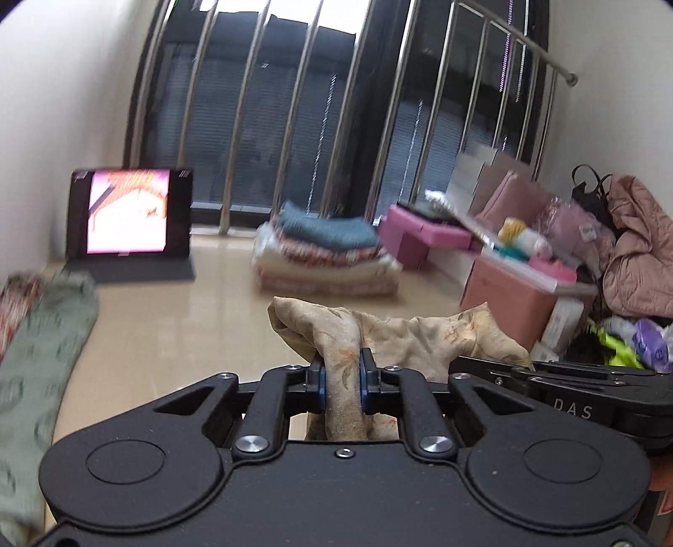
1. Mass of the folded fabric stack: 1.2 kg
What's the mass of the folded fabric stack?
The folded fabric stack has a mass of 1.2 kg.
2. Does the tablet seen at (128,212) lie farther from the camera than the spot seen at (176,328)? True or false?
true
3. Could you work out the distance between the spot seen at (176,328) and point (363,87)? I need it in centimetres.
75.9 centimetres
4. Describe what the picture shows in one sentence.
A black gripper pinches a stained cream cloth in a room with a lit screen, a stack of folded fabrics, a metal railing in front of dark windows, and a pile of pink boxes, bags and clothes on the right.
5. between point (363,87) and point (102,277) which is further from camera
point (363,87)
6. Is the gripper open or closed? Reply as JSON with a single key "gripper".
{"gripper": "closed"}
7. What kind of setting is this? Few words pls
Indoor room, glossy beige floor or platform
